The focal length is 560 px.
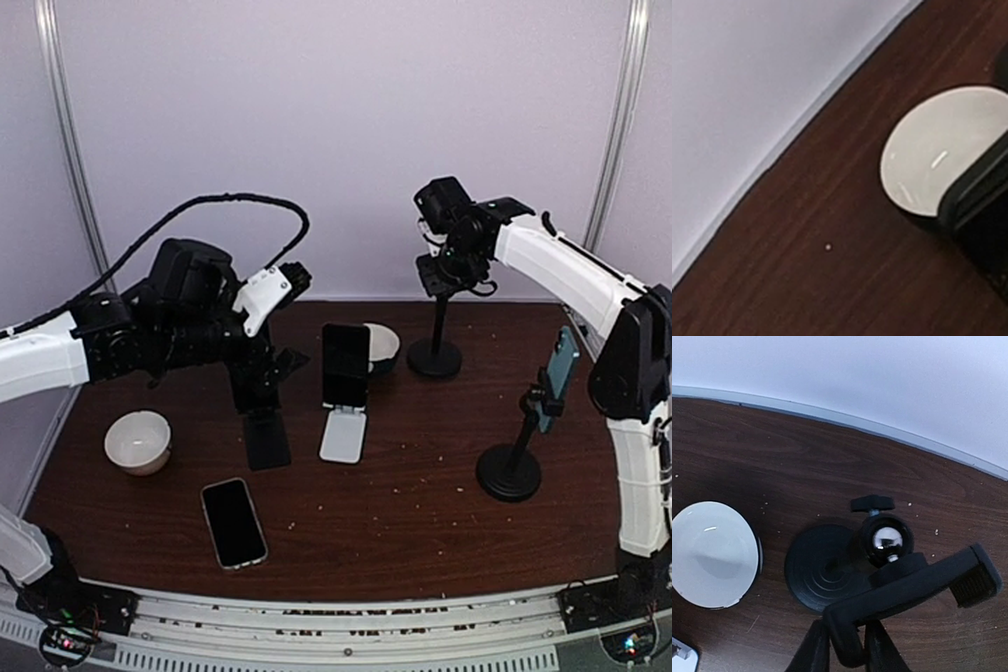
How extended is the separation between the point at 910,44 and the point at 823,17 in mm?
97

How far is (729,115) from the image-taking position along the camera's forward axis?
568mm

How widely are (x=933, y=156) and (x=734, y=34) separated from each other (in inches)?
9.49

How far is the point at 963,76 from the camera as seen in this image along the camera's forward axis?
51.0cm

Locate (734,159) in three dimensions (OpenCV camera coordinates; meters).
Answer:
(-0.111, -0.009, 0.590)

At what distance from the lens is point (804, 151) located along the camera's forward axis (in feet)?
1.846

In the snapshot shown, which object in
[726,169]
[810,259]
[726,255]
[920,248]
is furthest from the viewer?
[726,169]

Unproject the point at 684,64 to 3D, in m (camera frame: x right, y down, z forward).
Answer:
(-0.150, -0.097, 0.522)

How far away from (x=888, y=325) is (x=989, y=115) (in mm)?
172

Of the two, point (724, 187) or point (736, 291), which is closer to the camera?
point (736, 291)

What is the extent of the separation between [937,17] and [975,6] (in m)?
0.043

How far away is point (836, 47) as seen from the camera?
0.612 metres

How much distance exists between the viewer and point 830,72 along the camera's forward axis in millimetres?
617

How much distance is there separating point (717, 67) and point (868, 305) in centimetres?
27.4

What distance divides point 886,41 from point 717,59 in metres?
0.183

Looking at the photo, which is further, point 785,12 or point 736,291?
point 785,12

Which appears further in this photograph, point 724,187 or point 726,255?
point 724,187

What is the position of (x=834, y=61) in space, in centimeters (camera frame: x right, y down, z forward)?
(-0.8, -11.7, 61.6)

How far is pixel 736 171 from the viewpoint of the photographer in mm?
596

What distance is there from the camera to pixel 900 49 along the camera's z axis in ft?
1.900

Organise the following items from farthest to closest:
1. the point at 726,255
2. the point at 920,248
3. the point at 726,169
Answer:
1. the point at 726,169
2. the point at 726,255
3. the point at 920,248

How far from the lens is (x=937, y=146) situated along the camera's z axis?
428mm

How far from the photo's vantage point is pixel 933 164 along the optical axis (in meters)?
0.429
